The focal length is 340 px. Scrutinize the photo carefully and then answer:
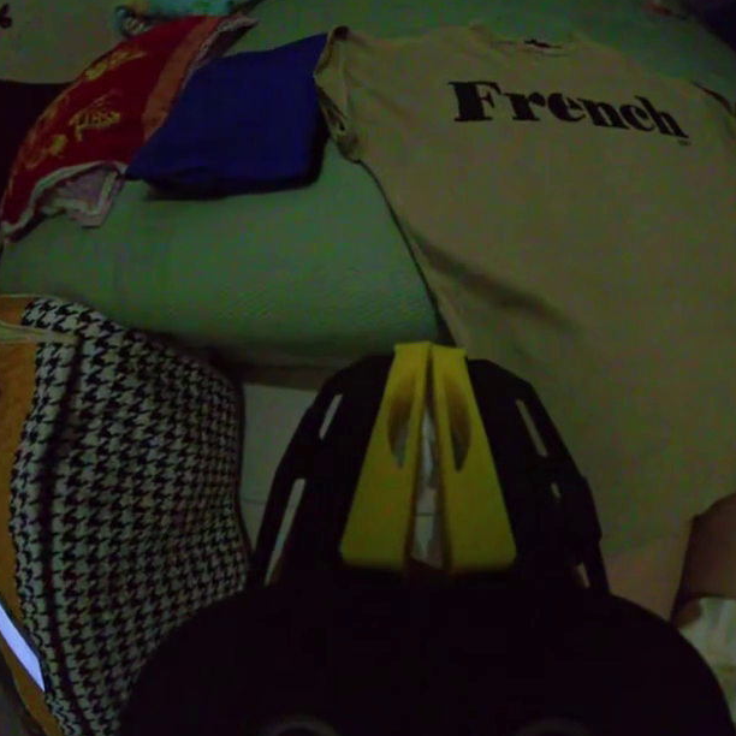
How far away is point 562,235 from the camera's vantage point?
1.176ft

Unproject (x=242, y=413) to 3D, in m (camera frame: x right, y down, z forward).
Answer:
(-0.379, 0.132, 0.991)

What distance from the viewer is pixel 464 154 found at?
409 mm

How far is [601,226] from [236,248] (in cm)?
50.1

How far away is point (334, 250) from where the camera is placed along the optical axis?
1.404 ft

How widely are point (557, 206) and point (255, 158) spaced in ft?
1.417

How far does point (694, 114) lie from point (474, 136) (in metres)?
0.568

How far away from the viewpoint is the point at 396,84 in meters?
0.458

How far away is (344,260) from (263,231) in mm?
130

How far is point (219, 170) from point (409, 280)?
1.086 ft

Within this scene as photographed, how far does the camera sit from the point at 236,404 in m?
0.924

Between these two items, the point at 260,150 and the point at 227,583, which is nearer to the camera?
the point at 260,150

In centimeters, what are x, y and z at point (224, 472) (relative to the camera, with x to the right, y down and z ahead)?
(-38.9, 26.9, 85.1)

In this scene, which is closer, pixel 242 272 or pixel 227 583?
pixel 242 272

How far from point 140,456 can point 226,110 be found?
63.3cm

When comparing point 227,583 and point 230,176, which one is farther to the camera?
point 227,583

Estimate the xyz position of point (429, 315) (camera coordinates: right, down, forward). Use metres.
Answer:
(0.076, -0.066, 0.417)

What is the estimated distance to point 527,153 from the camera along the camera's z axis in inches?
15.53

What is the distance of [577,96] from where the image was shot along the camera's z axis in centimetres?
40.9

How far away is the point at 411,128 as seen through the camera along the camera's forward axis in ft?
1.424

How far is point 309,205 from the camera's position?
1.456 ft
